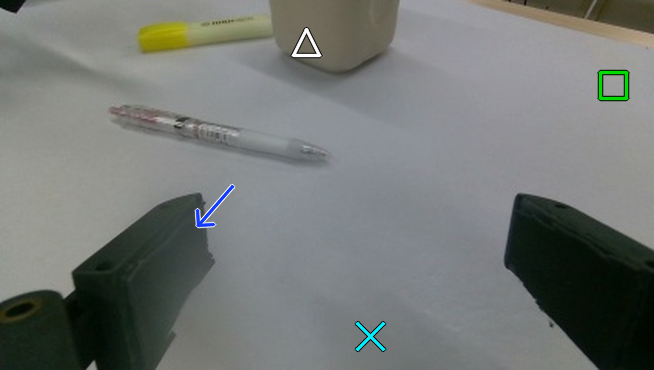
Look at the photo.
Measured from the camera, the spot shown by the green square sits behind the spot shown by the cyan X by 11.9 centimeters.
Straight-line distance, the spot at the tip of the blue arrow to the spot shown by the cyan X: 7.9 centimeters.
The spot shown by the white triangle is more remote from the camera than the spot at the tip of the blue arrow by 16.2 centimeters.
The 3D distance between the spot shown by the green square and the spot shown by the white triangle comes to 22.7 centimeters.
